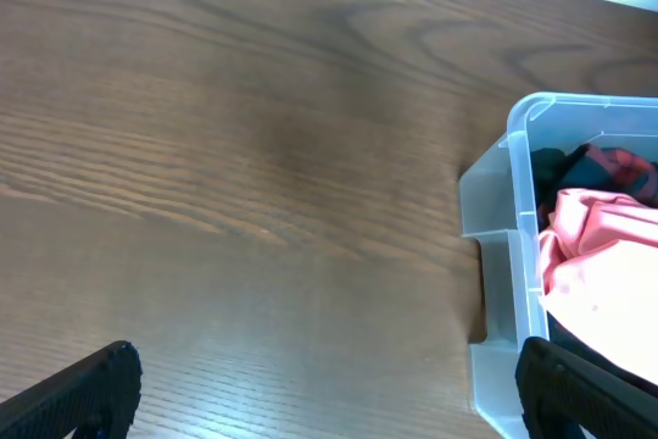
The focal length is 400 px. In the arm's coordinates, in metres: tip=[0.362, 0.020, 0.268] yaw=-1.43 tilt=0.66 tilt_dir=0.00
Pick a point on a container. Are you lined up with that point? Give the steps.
Container: pixel (656, 127)
Going straight down, the gripper lands at: (284, 316)
Error right in the image ≈ 0.281 m
Error up in the image ≈ 0.150 m
Image right, in the arm's axes = (cos(yaw), sin(yaw)) = (cos(-1.43), sin(-1.43)) = (0.140, -0.990)
Image up, in the arm's axes = (-sin(yaw), cos(yaw)) = (0.990, 0.140)
Move = error right * image right + error up * image up = 0.281 * (0.140, -0.990) + 0.150 * (0.990, 0.140) = (0.188, -0.257) m
New position = tip + move = (0.362, 0.020) + (0.188, -0.257) = (0.550, -0.237) m
Length of the move = sqrt(0.188^2 + (-0.257)^2) = 0.318 m
Lined up (within 0.02 m)? 0.318 >= 0.02, so no
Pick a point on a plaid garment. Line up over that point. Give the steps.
Plaid garment: pixel (607, 170)
Going straight down, the gripper lands at: (284, 316)
Error right in the image ≈ 0.248 m
Error up in the image ≈ 0.118 m
Image right, in the arm's axes = (cos(yaw), sin(yaw)) = (cos(-1.43), sin(-1.43)) = (0.140, -0.990)
Image up, in the arm's axes = (-sin(yaw), cos(yaw)) = (0.990, 0.140)
Move = error right * image right + error up * image up = 0.248 * (0.140, -0.990) + 0.118 * (0.990, 0.140) = (0.152, -0.229) m
New position = tip + move = (0.362, 0.020) + (0.152, -0.229) = (0.514, -0.209) m
Length of the move = sqrt(0.152^2 + (-0.229)^2) = 0.275 m
Lined up to begin with (within 0.02 m)? 0.275 >= 0.02, so no
